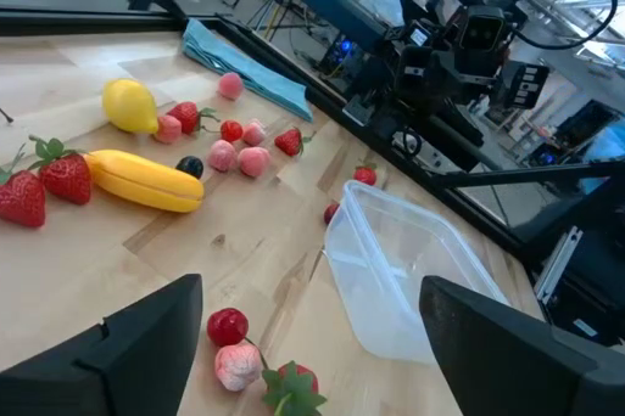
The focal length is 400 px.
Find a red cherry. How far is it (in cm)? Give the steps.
Position in the image: (227, 324)
Edges: (207, 327), (247, 327)
Apparent size = 247 − 207 = 40 px
Real size ≈ 2.9 cm
Distance = focal length × real size ÷ apparent size = 400 × 2.9 ÷ 40 = 29.0 cm
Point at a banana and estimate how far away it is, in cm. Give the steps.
Position in the image: (134, 178)
Edges: (87, 162), (201, 200)
Apparent size = √((201 − 87)² + (200 − 162)²) = 120 px
Real size ≈ 10.2 cm
Distance = focal length × real size ÷ apparent size = 400 × 10.2 ÷ 120 = 34.0 cm
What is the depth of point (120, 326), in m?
0.073
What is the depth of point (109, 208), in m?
0.335
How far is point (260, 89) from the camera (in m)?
0.824
